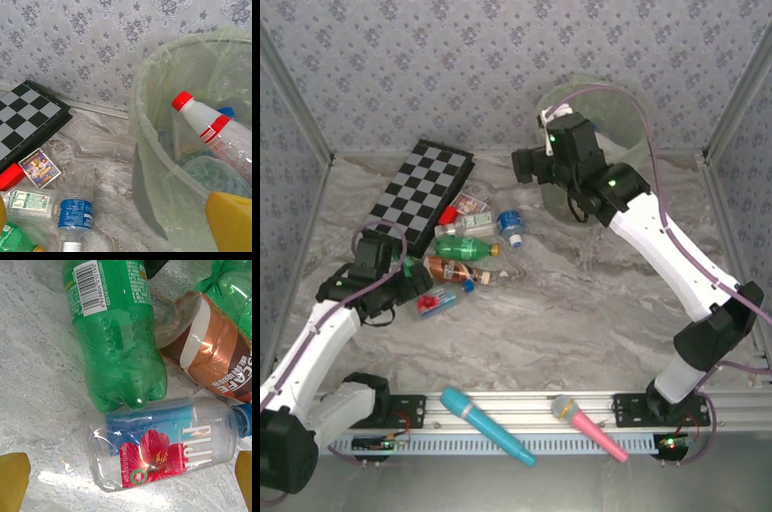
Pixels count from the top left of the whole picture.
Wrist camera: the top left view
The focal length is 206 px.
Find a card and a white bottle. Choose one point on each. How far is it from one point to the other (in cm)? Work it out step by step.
Card: at (40, 167), depth ≈ 46.2 cm
White bottle: at (218, 136), depth ≈ 26.8 cm
Gap across the image ≈ 30.5 cm
Depth gap = 46.2 - 26.8 = 19.4 cm
Total distance = sqrt(gap across the image^2 + depth gap^2) = sqrt(30.5^2 + 19.4^2) = 36.1 cm
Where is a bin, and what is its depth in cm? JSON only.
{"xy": [145, 105], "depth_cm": 22.0}
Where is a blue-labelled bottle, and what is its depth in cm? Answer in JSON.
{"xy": [75, 212], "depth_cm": 36.0}
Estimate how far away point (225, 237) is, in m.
0.080
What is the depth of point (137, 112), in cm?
20.9
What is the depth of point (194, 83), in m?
0.336
